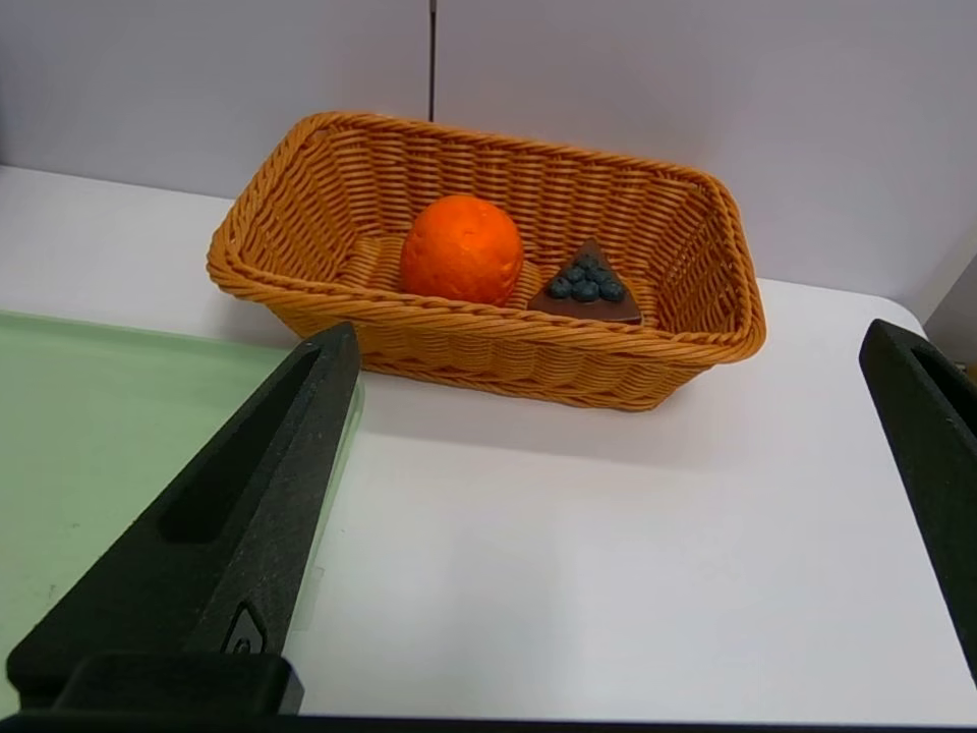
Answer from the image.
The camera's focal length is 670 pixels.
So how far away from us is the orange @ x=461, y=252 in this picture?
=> I'd say 385 mm.
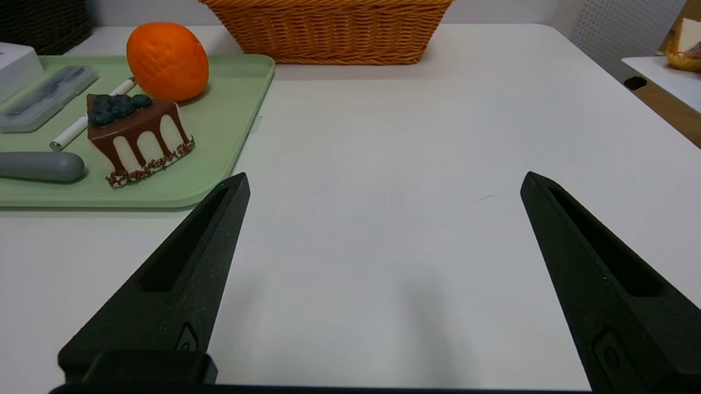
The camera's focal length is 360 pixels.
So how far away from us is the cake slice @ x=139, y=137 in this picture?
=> I'd say 266 mm.
